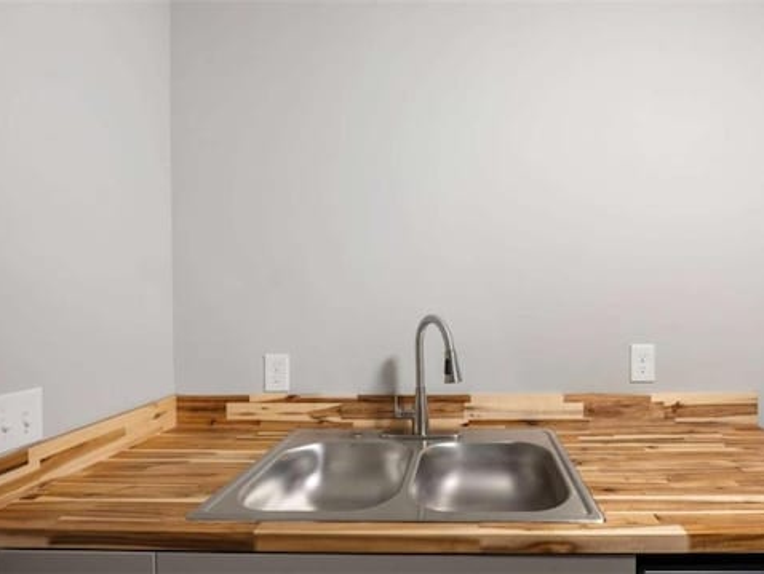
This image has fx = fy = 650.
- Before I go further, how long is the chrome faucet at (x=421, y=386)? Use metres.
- 0.301m
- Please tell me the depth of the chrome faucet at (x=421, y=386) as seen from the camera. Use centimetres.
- 161.0cm
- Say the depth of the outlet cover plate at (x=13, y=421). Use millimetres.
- 1225mm
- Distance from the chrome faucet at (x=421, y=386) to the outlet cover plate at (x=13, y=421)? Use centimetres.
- 84.0cm
